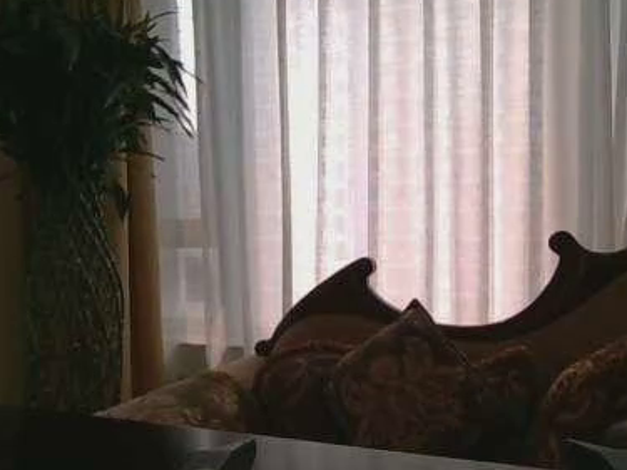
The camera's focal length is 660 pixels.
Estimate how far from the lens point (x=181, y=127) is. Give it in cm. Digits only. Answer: 275.6
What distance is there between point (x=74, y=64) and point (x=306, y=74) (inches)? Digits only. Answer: 37.5
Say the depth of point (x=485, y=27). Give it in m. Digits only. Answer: 2.272
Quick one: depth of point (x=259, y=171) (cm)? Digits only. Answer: 264.4
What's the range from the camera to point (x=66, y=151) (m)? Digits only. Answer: 2.046
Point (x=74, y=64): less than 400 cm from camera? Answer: yes
